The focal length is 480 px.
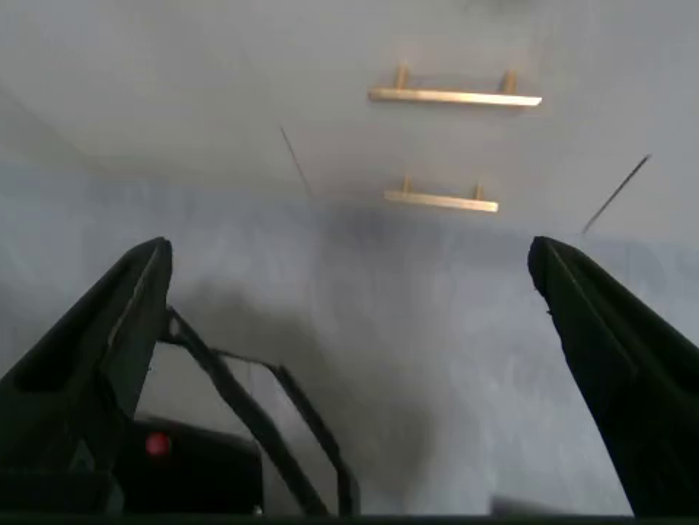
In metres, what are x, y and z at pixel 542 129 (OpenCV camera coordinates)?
(0.189, -0.132, 0.481)

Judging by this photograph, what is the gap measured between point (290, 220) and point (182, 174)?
0.207 metres

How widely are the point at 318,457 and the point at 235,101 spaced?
0.563m

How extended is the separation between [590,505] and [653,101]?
22.82 inches

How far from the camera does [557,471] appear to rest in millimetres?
727

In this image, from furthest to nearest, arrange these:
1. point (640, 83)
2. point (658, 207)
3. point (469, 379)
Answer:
point (469, 379), point (658, 207), point (640, 83)

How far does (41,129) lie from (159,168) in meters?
0.186

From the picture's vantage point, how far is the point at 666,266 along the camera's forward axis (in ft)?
2.508

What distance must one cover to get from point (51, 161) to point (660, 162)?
934 millimetres

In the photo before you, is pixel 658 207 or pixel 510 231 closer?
pixel 658 207

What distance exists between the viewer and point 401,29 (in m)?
0.388

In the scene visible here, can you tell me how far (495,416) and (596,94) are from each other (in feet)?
1.677

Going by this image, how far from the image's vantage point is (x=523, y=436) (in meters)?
0.745

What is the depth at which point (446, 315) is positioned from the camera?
0.804m

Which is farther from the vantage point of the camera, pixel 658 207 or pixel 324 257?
pixel 324 257

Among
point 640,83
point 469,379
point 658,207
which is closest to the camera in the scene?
point 640,83

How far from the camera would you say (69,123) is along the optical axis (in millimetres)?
678

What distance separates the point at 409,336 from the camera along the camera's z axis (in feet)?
2.648

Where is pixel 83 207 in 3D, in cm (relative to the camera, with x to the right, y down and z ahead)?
(-55.0, -11.3, 94.7)

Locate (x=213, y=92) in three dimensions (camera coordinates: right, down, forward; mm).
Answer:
(-154, -192, 527)

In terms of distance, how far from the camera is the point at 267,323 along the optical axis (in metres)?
0.836

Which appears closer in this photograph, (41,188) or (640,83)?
(640,83)

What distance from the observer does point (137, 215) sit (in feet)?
3.036
